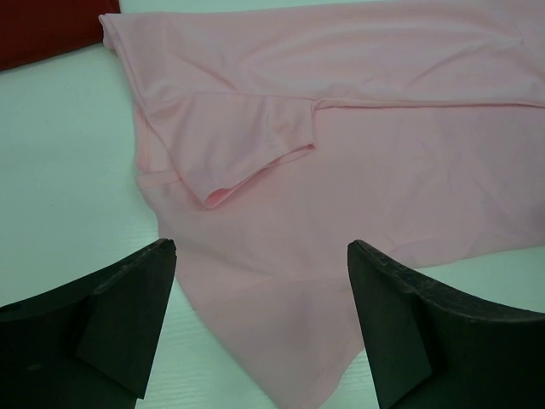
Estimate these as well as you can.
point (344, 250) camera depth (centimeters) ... 32.9
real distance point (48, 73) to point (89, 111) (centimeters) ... 6.3
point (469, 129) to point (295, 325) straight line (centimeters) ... 28.4
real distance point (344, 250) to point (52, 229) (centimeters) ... 28.4
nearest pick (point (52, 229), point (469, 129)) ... point (52, 229)
